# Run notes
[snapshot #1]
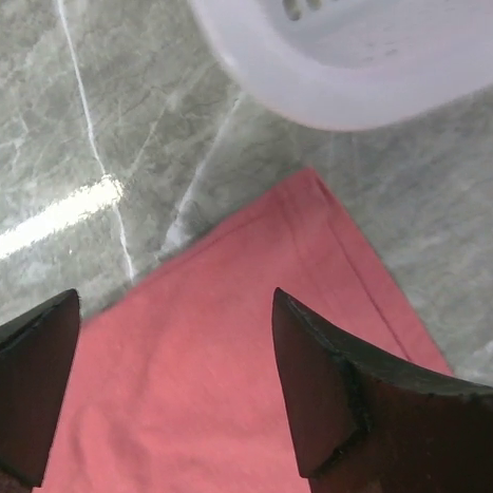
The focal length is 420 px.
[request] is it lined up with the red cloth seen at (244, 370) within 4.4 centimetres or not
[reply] No
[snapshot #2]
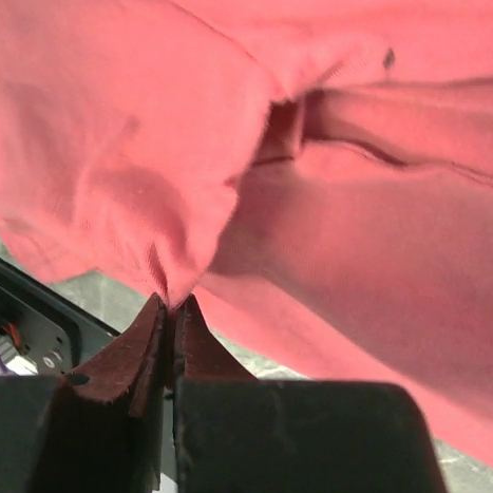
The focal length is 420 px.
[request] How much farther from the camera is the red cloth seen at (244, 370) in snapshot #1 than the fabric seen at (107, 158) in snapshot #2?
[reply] 6 centimetres
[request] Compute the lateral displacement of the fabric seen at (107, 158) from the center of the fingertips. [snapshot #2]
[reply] Left by 3 centimetres
